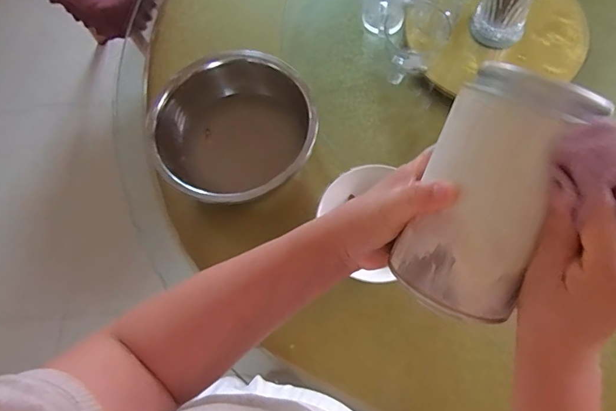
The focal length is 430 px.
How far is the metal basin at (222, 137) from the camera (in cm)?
70.9
